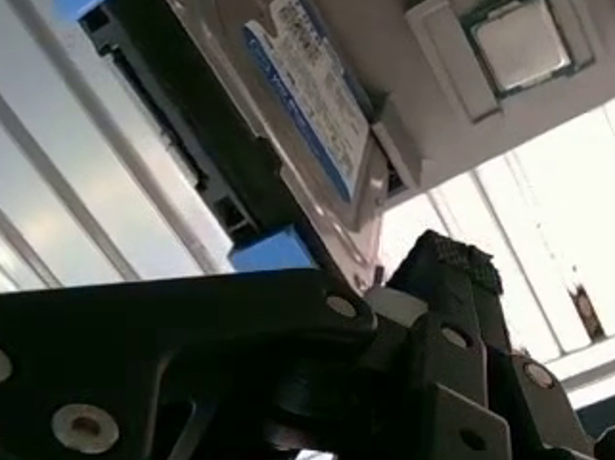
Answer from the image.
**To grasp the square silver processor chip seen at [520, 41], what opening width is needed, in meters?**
0.031 m

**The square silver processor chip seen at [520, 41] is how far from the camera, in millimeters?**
306 mm

